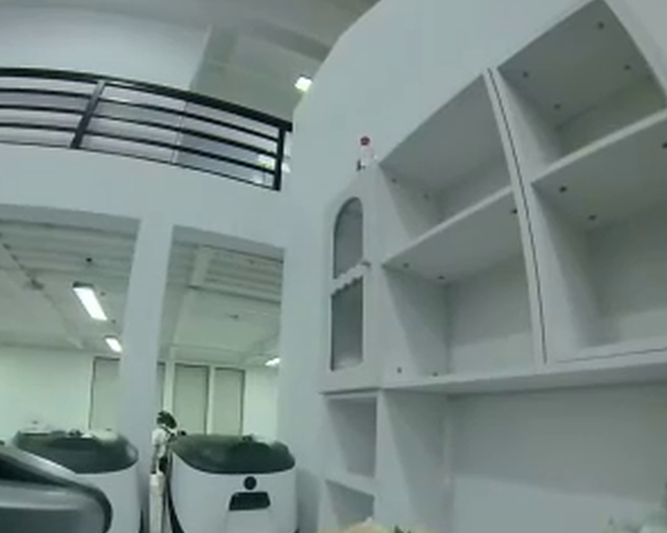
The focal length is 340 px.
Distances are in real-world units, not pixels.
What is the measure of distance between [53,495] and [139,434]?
6.488ft

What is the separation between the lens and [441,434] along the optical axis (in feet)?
2.69

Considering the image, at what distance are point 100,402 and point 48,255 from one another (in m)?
2.95

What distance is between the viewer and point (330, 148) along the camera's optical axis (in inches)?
82.55

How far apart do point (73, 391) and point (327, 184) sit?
17.196 feet

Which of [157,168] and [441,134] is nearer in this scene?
[441,134]

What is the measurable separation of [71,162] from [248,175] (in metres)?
1.34

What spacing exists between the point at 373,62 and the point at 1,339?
611.0 centimetres

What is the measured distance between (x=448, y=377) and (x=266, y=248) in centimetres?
208.0

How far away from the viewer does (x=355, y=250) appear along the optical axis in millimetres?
1032

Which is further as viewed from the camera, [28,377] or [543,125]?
[28,377]

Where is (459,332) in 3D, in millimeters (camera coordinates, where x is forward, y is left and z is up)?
(916, -350, -169)

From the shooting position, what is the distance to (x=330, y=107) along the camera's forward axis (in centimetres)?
226.6

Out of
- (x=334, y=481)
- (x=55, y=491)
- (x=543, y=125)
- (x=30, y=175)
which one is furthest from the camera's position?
(x=30, y=175)

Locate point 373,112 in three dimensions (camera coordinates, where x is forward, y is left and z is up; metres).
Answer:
(1.681, -0.187, 0.740)

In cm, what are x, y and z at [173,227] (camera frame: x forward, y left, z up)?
(224.4, 105.5, 29.7)

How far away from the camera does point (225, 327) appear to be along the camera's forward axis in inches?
167.89

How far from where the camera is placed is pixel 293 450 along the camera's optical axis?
1641mm

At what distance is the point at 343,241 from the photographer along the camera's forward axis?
1.12 m

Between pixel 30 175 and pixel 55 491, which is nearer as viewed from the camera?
pixel 55 491

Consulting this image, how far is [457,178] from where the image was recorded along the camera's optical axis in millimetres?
1048

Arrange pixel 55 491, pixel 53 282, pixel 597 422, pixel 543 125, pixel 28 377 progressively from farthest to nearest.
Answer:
pixel 28 377, pixel 53 282, pixel 543 125, pixel 597 422, pixel 55 491

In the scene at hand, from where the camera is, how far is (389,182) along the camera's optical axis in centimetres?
104.5
